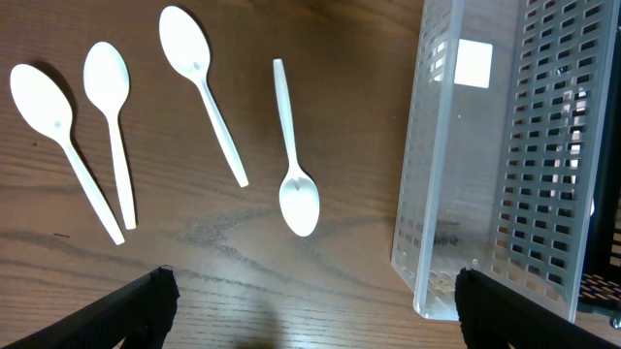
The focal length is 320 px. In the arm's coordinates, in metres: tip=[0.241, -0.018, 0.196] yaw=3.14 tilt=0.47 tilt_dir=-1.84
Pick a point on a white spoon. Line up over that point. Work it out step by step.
White spoon: at (298, 188)
Spot straight below the gripper: (283, 209)
Error right in the picture ≈ 0.015 m
Error up in the picture ≈ 0.020 m
Picture right, in the arm's axes = (cos(yaw), sin(yaw)) = (cos(3.14), sin(3.14)) = (-1.000, 0.002)
Picture up, in the arm's axes = (-sin(yaw), cos(yaw)) = (-0.002, -1.000)
Move = error right · picture right + error up · picture up = 0.015 · (-1.000, 0.002) + 0.020 · (-0.002, -1.000) = (-0.015, -0.020) m
Goal = tip + move = (0.241, -0.018) + (-0.015, -0.020) = (0.226, -0.038) m
Distance to move = √((-0.015)² + (-0.020)²) = 0.025 m
Lined up before moving (within 0.02 m)? 0.025 ≥ 0.02, so no
